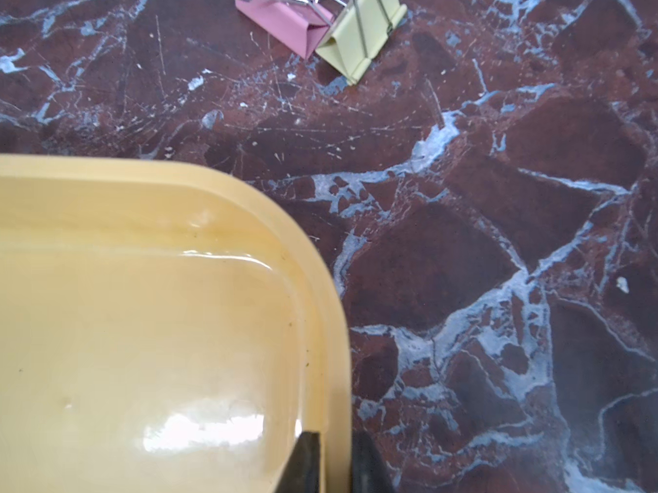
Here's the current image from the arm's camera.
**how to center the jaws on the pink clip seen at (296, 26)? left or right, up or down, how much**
left 2.1 centimetres, up 11.2 centimetres

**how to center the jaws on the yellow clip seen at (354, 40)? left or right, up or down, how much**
right 1.0 centimetres, up 10.5 centimetres

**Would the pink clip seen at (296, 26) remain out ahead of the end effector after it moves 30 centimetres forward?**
no

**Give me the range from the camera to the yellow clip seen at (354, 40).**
around 16.8 centimetres

